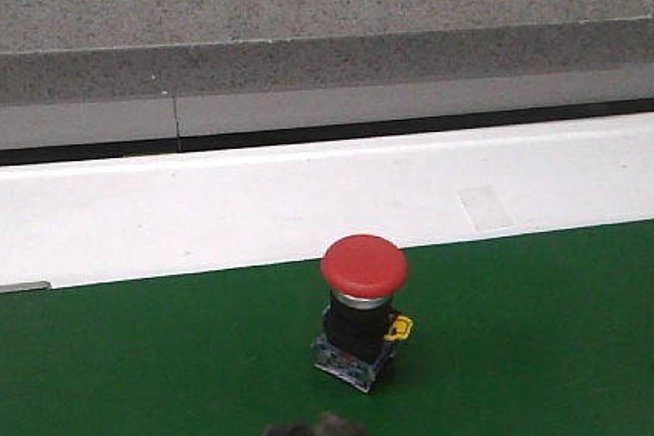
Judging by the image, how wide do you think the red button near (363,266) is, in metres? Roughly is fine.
~0.04 meters
